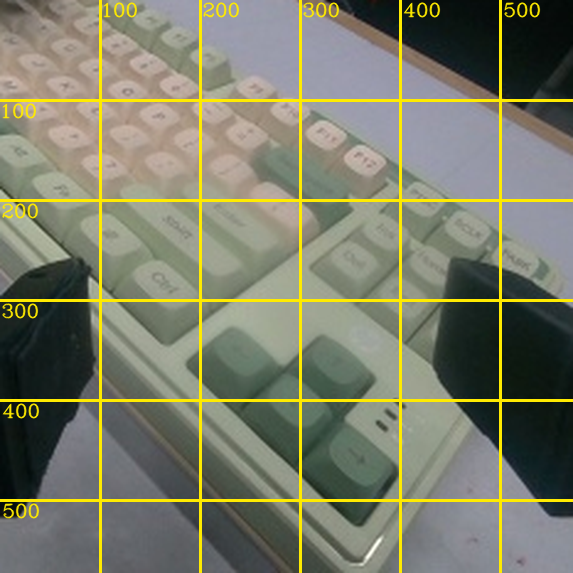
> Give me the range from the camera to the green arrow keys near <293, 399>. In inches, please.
5.2 inches
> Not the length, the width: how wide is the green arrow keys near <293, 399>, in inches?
0.7 inches
